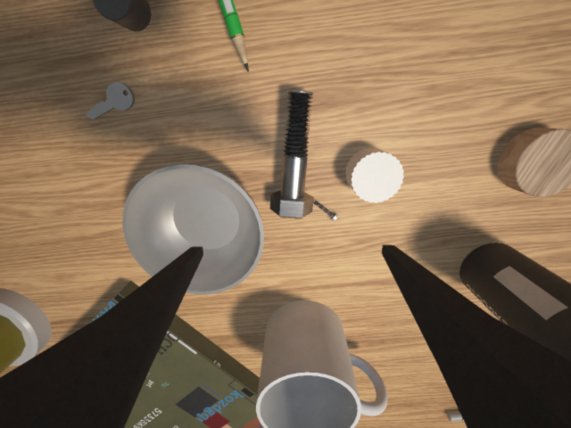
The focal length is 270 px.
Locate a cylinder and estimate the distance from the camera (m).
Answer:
[126,12], 0.176 m

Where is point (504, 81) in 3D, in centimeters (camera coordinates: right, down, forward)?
(16.6, -10.0, 20.7)

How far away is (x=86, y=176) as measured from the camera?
0.242m

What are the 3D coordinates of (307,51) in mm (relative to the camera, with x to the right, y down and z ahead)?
(16, -121, 204)

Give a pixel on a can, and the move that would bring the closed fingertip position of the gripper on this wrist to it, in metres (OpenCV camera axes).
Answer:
(521, 294), offset (0.165, 0.041, 0.072)

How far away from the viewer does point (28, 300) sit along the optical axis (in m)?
0.289

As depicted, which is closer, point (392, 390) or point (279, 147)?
point (279, 147)

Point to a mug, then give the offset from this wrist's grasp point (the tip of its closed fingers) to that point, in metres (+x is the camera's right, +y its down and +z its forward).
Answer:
(311, 351), offset (0.018, 0.095, 0.098)

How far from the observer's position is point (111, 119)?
0.225 m

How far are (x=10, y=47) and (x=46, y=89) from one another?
0.035 m

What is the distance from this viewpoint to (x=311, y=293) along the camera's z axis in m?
0.278

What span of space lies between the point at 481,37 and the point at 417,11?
0.167 feet

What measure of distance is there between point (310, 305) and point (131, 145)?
0.719ft

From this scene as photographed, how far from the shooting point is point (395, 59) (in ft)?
0.670

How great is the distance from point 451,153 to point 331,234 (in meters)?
0.121

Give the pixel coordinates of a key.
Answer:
(113, 100)

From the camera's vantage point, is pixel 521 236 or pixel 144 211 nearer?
pixel 144 211

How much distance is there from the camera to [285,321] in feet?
0.852

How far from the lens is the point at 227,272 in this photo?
24.6 centimetres

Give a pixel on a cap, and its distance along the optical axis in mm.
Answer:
(374, 175), 208 mm

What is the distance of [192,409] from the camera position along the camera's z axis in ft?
1.018

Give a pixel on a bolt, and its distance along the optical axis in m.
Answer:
(294, 161), 0.207 m

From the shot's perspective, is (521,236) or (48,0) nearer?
(48,0)
